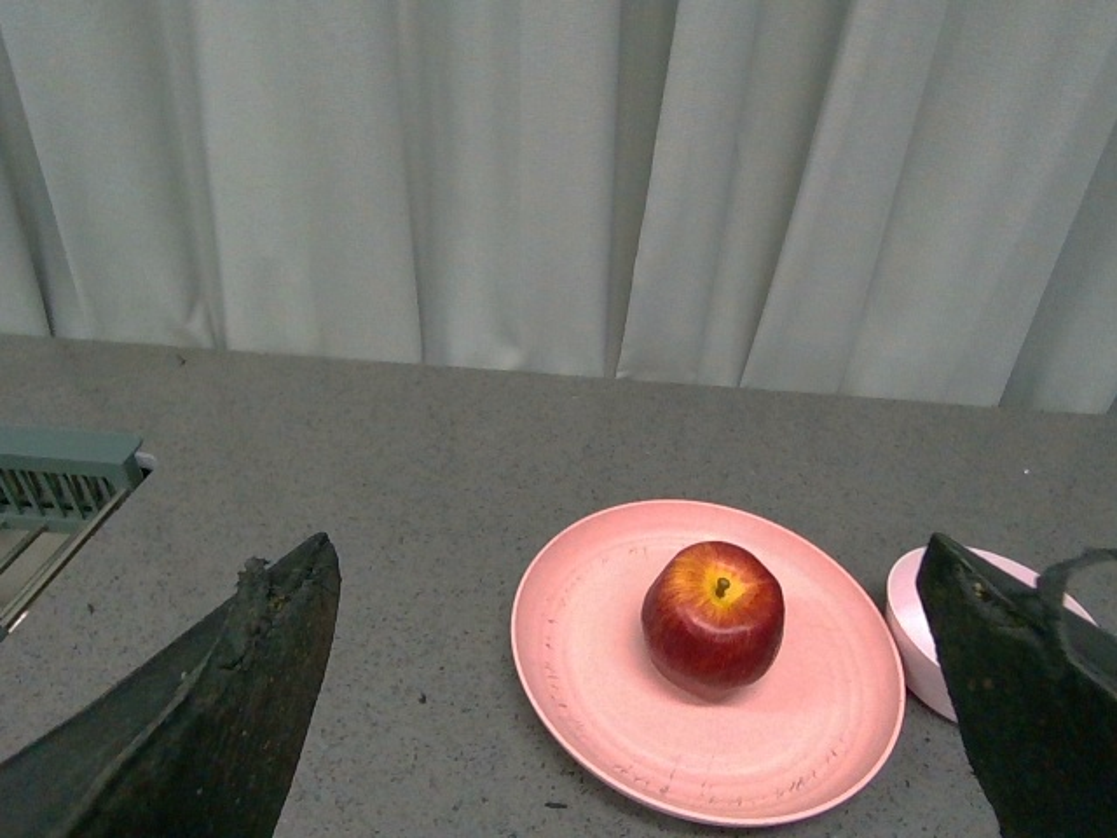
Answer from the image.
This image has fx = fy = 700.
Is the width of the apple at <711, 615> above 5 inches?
no
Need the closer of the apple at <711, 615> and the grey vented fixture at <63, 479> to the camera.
the apple
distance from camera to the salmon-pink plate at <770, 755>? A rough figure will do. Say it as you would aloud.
fifteen inches
